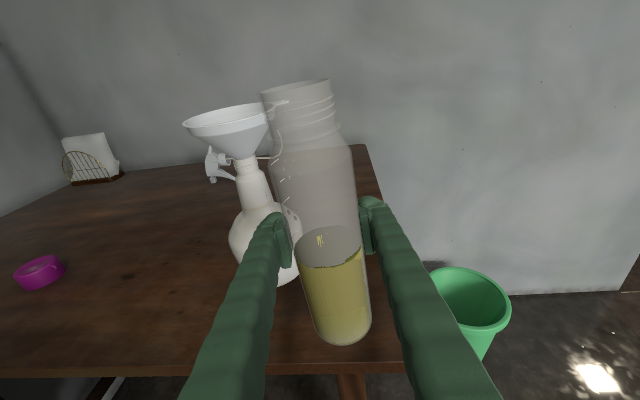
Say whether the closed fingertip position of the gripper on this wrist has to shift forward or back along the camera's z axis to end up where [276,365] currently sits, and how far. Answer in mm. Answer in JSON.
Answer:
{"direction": "forward", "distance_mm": 33}

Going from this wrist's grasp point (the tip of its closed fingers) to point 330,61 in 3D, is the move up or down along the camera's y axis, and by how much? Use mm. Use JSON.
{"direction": "up", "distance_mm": 427}

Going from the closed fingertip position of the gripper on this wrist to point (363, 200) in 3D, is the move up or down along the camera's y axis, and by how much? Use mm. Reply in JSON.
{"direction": "up", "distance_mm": 24}

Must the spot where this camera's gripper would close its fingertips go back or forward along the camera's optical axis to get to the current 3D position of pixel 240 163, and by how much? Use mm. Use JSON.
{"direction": "forward", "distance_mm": 67}

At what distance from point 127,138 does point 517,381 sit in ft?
5.177

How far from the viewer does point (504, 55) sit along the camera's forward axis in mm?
720

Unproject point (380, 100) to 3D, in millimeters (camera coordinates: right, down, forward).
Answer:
(186, -306, 796)

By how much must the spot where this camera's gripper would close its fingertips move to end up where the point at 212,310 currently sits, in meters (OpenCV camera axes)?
(-0.143, 0.119, 0.104)

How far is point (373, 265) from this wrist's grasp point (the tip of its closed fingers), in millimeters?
167

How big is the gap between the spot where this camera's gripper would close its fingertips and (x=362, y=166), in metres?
0.480

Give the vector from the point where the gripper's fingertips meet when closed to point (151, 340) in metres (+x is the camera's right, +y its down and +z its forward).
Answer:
(-0.205, 0.144, 0.078)

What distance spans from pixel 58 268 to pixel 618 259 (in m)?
1.744

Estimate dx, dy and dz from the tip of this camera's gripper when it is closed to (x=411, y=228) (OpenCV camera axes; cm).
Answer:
(35.6, 8.7, 78.6)

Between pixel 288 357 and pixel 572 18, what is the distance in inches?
40.10

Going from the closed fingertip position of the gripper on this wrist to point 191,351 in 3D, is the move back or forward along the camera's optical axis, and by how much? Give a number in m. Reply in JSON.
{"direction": "forward", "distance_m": 0.058}

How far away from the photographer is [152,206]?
2.135 feet

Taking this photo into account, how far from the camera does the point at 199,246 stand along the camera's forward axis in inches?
18.43

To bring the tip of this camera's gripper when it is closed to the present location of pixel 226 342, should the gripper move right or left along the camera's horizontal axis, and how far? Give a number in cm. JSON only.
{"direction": "left", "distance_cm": 3.7}

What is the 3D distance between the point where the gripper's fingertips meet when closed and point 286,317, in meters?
0.148

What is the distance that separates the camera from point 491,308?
0.923 m
